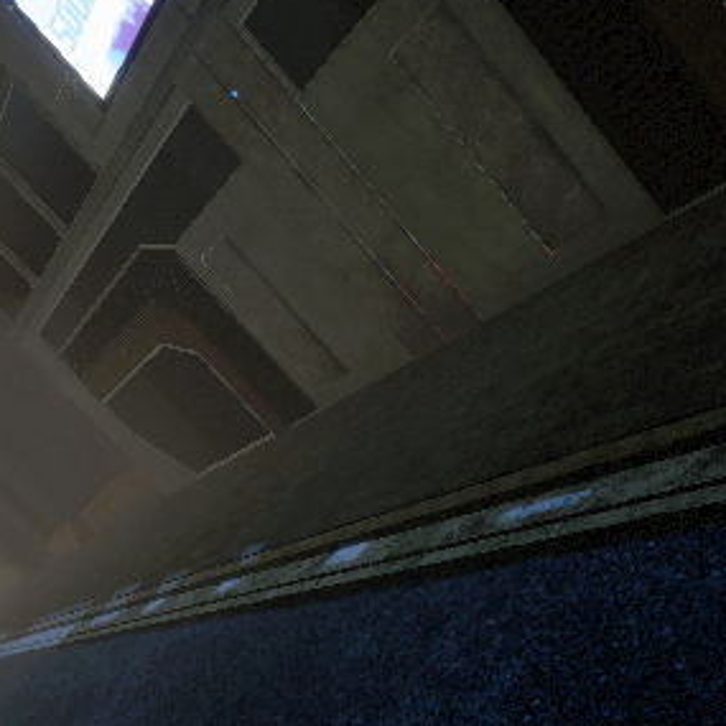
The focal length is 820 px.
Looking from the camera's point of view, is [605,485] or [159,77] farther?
[159,77]

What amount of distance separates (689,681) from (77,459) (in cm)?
2687

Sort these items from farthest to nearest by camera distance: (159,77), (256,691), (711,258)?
(159,77)
(711,258)
(256,691)

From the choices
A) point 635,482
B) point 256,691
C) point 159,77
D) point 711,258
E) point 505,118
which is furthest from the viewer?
point 159,77

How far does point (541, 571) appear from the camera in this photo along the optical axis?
6293 millimetres

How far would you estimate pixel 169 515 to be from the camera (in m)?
19.8

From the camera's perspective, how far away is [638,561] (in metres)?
5.62

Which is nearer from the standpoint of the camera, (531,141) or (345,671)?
(345,671)

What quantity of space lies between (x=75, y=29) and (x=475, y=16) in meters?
6.85

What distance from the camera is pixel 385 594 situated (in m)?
7.75

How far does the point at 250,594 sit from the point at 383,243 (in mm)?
5935

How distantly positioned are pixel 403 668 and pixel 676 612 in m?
2.29

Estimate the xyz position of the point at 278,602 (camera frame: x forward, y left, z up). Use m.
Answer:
(9.55, 1.03, -2.91)

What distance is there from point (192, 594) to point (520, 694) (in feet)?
27.6

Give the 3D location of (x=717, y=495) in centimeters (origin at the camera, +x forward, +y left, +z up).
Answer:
(569, -227, -91)

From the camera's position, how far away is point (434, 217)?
41.8ft

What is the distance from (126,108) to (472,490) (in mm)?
9859

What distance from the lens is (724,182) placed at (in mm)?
10611

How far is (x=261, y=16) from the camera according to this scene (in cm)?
1227

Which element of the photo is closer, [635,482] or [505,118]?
[635,482]

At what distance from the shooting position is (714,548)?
17.2 feet

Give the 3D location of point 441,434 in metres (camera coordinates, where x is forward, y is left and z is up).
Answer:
(10.35, -0.93, -0.93)

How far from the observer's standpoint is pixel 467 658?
595 cm
